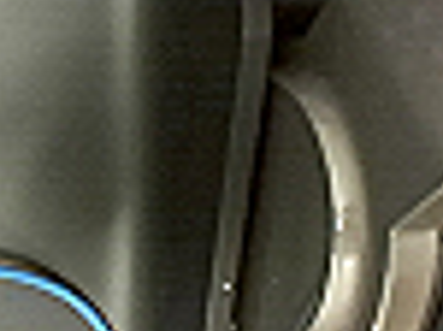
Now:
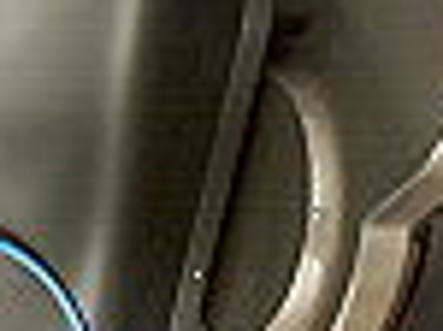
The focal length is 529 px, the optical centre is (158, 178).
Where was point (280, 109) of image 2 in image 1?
[291, 116]
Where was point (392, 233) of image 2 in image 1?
[421, 239]
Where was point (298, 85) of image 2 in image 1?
[307, 90]
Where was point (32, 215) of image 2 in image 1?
[54, 239]
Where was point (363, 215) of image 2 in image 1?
[391, 223]
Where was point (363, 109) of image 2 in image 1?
[379, 114]
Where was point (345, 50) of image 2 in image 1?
[353, 52]
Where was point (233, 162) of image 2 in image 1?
[249, 171]
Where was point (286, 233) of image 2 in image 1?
[312, 242]
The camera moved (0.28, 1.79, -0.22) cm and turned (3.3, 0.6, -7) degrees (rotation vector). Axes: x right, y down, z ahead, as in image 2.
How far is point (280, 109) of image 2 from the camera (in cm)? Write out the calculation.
In image 1: (291, 116)
Lens distortion: small
With the camera's turn undone = (291, 116) rotated by (-3.3, -0.6, 7) degrees = (289, 163)
Parallax in y = 163 - 109 = 54 px
Pixels from centre = 163 - 178 = -15 px
Depth = (focal length * move down - pixels from centre * move ahead) / parallax = (529 * 1.79 - (-15) * (-0.22)) / 54 = (946.91 - 3.3) / 54 = 943.61 / 54 = 17.5 cm
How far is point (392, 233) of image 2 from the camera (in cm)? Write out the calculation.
In image 1: (421, 239)
Lens distortion: small
With the camera's turn undone = (421, 239) rotated by (-3.3, -0.6, 7) degrees = (405, 301)
Parallax in y = 301 - 233 = 68 px
Pixels from centre = 301 - 178 = 123 px
Depth = (focal length * move down - pixels from centre * move ahead) / parallax = (529 * 1.79 - 123 * (-0.22)) / 68 = (946.91 - (-27.06)) / 68 = 973.97 / 68 = 14.3 cm
